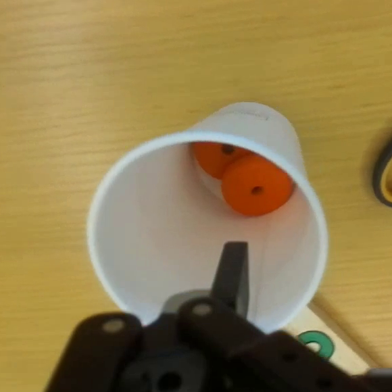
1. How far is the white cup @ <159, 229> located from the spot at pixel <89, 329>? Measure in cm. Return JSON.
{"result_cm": 11.1}
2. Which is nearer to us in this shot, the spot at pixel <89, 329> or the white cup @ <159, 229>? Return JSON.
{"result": "spot at pixel <89, 329>"}
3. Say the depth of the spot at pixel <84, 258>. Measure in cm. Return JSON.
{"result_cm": 33.4}
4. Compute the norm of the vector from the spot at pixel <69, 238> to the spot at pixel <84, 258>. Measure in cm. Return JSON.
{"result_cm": 1.6}
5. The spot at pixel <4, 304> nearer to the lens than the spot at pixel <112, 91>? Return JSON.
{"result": false}
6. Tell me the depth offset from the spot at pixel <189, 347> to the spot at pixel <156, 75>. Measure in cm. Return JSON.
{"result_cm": 15.9}
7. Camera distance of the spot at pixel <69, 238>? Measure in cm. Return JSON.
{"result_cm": 33.0}
